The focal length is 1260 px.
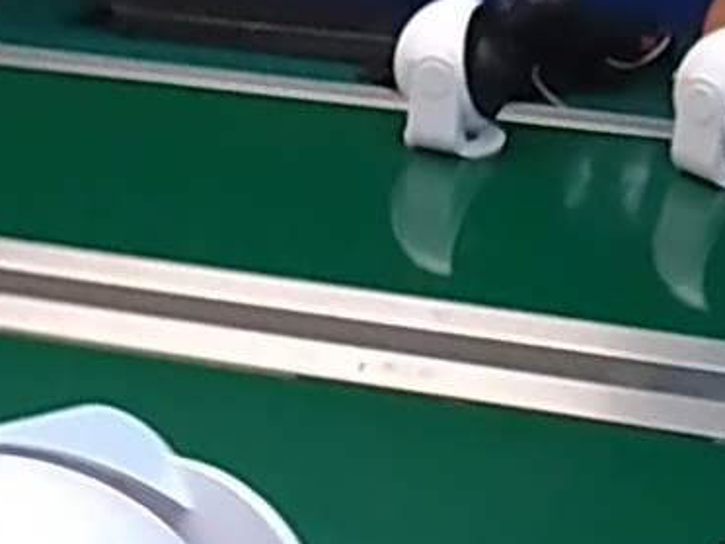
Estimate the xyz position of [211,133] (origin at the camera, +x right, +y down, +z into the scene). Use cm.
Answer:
(-17.8, -16.3, 149.2)

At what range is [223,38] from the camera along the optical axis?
1448mm

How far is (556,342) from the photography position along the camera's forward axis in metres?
0.857

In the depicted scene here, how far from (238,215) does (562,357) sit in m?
0.772

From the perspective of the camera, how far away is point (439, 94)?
1.117 meters

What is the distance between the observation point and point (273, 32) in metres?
1.426

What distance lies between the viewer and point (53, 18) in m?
1.536

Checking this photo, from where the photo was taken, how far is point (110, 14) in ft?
4.800

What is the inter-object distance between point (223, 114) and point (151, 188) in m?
0.123

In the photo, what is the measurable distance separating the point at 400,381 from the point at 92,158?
76.5 centimetres

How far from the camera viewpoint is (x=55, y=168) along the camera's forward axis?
1.447 metres

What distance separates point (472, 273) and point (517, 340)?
660 mm

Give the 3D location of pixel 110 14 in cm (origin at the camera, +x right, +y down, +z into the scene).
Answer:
(-29.1, -29.7, 146.3)

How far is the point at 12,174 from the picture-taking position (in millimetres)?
1428

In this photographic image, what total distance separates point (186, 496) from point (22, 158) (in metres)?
1.191

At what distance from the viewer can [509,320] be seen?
877 millimetres

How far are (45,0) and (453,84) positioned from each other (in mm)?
679

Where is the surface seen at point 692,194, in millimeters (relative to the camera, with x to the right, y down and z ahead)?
(295, -70, 1118)
